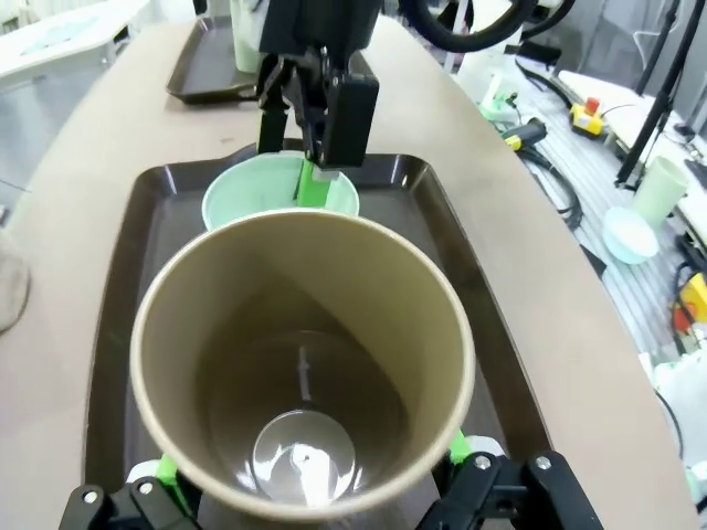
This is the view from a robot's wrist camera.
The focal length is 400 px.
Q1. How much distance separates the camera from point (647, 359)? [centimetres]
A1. Depth: 45.1 centimetres.

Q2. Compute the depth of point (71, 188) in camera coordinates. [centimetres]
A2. It's about 36.1 centimetres away.

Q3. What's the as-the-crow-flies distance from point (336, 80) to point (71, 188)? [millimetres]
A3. About 330 millimetres.

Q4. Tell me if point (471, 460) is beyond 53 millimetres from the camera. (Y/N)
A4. Y

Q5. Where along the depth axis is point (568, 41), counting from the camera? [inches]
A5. Close to 117.7 inches.

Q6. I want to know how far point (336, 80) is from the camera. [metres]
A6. 0.216 metres, roughly.

